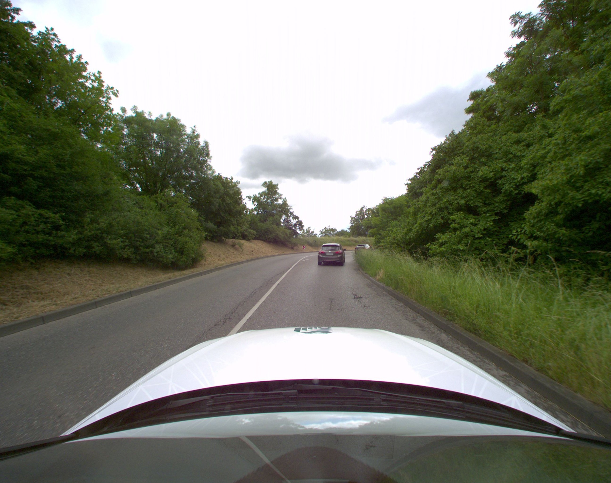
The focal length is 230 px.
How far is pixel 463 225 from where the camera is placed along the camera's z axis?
760 cm

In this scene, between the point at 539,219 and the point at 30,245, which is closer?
the point at 539,219

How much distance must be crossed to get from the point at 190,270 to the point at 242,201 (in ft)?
40.2

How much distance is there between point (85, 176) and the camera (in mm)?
7241

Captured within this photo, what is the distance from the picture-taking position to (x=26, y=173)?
5892 millimetres

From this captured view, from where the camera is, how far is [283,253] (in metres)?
29.7

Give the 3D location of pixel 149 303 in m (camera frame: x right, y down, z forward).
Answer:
(-3.97, 1.54, 5.66)

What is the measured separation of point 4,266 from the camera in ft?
17.5

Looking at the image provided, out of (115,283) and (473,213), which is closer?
(115,283)

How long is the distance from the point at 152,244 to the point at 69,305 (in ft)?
18.8

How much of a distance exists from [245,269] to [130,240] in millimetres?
5295

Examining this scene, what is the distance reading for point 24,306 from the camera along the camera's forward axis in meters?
4.92

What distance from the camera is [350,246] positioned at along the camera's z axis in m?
54.9

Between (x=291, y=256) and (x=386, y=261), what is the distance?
17.8 meters

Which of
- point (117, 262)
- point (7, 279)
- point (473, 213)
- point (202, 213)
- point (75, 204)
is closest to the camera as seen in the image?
point (7, 279)

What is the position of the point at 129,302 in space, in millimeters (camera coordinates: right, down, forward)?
(-4532, 1534, 5729)

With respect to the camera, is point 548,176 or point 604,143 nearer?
point 604,143

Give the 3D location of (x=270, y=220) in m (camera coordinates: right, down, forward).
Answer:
(-6.12, -2.95, 35.46)

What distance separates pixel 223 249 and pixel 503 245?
18.5m

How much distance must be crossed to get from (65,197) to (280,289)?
6913mm

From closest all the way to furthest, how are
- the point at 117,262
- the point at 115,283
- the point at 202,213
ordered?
1. the point at 115,283
2. the point at 117,262
3. the point at 202,213

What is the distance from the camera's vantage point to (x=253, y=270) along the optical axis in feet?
40.1

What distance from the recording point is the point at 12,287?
17.9ft
